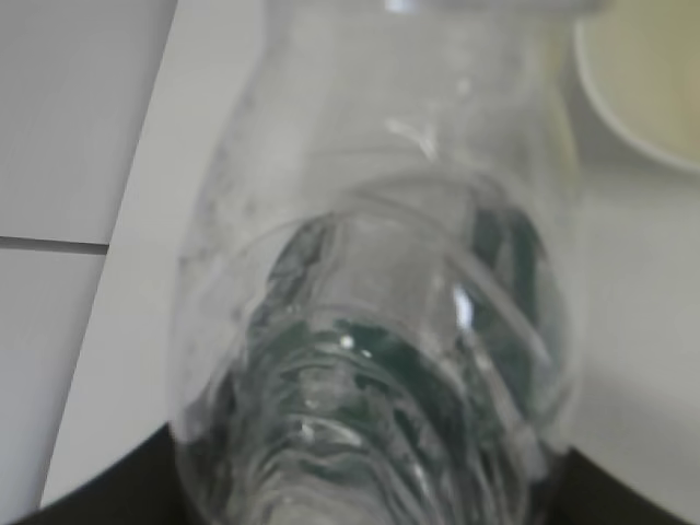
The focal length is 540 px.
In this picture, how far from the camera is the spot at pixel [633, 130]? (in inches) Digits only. 8
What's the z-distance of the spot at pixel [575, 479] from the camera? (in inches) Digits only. 3
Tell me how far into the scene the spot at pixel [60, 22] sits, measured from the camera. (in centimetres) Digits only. 33
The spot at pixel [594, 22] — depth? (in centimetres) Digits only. 21
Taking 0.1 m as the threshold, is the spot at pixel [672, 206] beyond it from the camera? Yes
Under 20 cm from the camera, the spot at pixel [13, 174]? No
